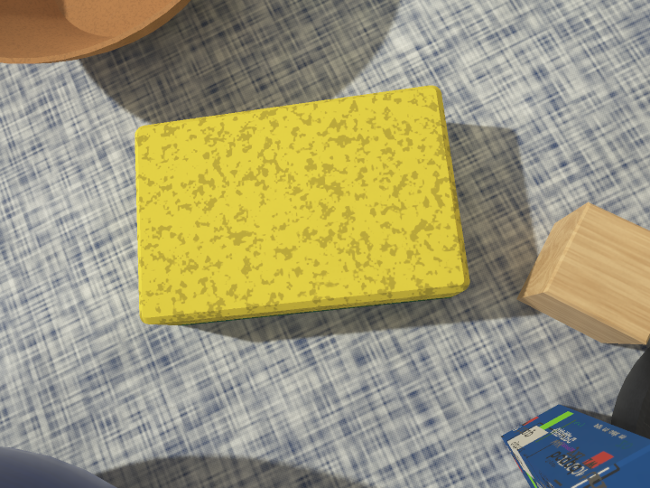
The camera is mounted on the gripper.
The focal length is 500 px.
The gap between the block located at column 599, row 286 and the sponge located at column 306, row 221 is 21 millimeters.
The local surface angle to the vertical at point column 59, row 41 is 42°.
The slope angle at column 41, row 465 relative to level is 83°.
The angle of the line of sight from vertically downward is 12°.
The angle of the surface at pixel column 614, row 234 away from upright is 90°.
